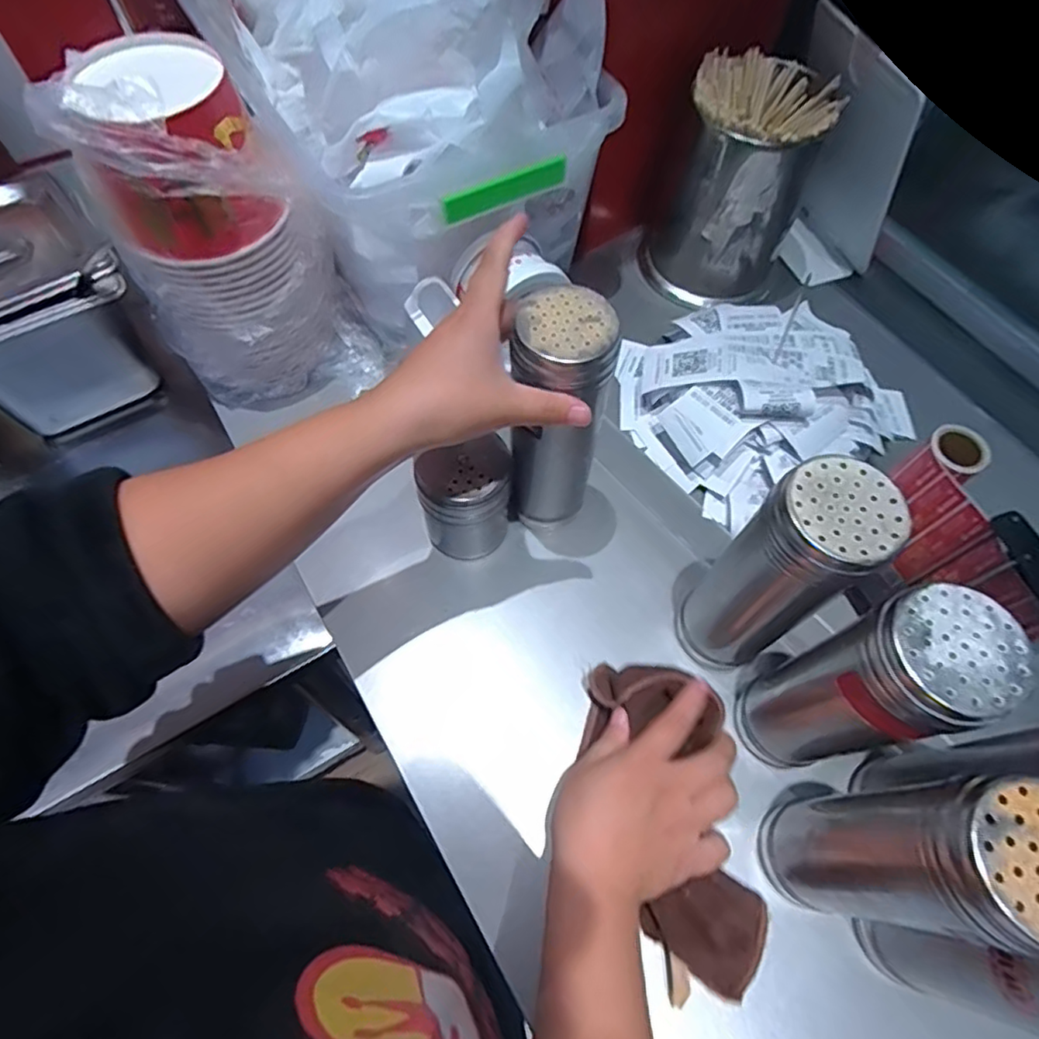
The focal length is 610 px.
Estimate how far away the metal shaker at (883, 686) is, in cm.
35.1
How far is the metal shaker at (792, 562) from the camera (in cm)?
38.7
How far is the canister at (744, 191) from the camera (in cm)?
58.6
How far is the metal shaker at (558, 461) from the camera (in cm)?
42.4
